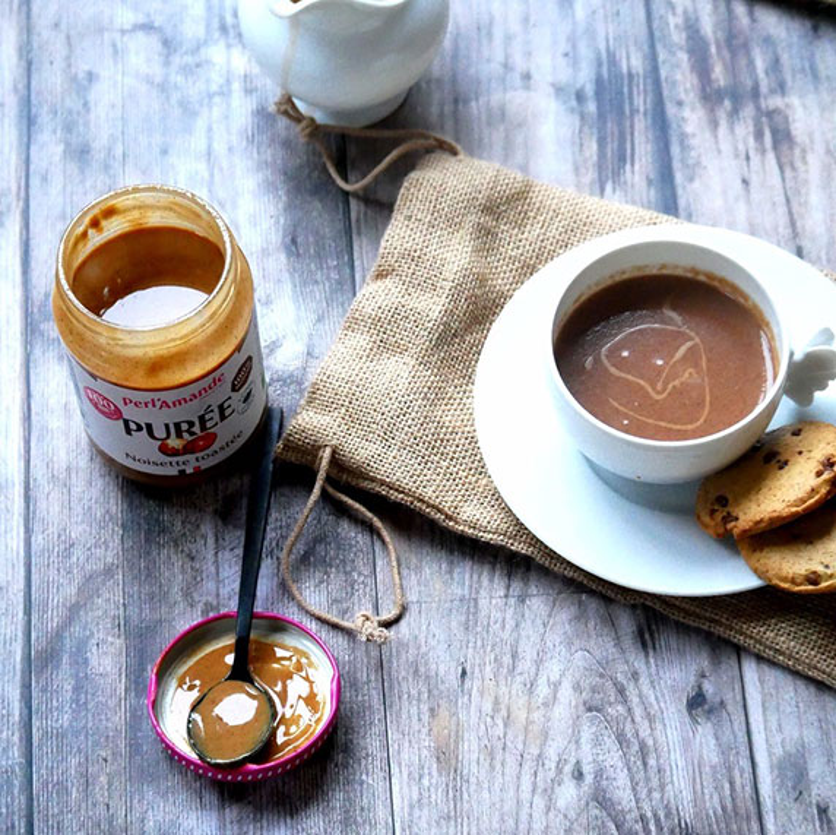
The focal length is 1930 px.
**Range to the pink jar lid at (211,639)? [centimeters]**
about 71.5 cm

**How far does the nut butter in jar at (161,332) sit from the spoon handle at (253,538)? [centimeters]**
about 9.8 cm

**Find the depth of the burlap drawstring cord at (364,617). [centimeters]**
about 72.0 cm

